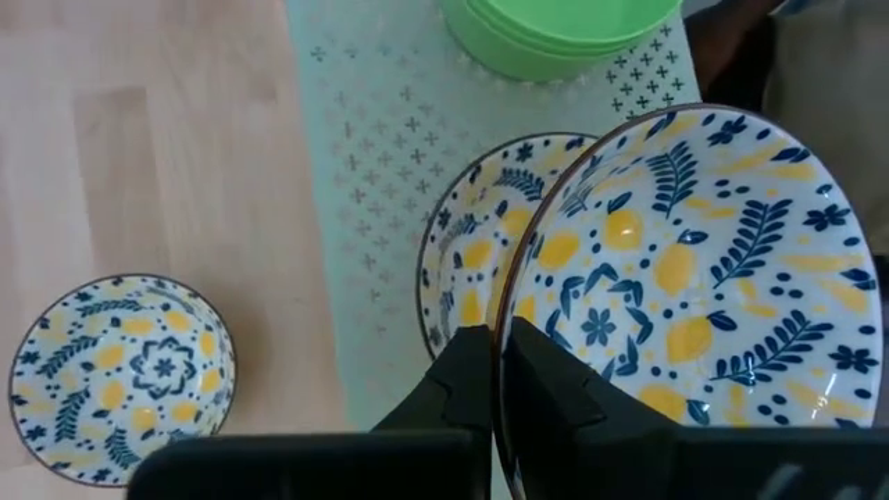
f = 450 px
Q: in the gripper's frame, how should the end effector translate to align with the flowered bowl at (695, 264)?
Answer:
Right by 2.8 in and up by 0.1 in.
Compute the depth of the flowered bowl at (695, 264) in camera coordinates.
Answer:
5.8 in.
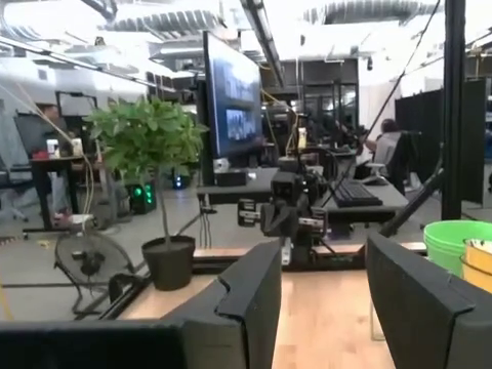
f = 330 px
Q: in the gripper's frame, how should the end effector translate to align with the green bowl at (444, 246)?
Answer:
Right by 7.4 in and down by 6.3 in.
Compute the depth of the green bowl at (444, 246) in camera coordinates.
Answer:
16.7 in.
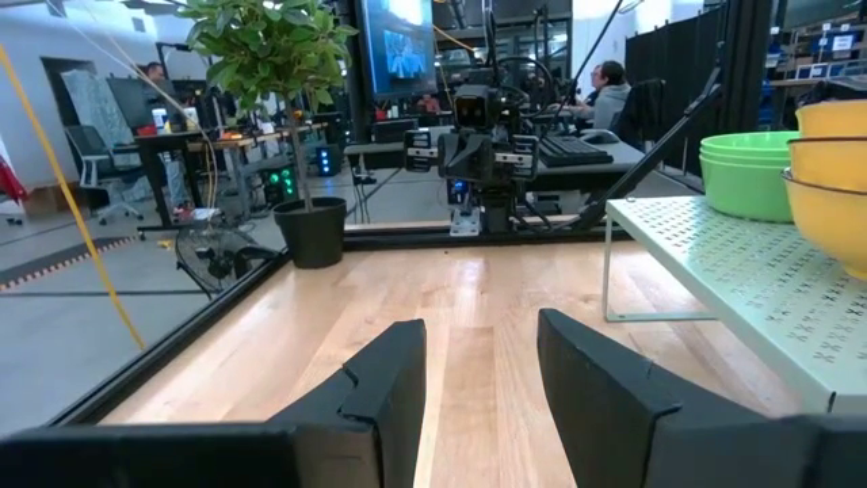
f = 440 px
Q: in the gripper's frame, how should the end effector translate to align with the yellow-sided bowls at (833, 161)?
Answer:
Right by 7.4 in and up by 0.9 in.
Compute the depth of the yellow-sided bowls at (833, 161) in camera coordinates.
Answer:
8.6 in.
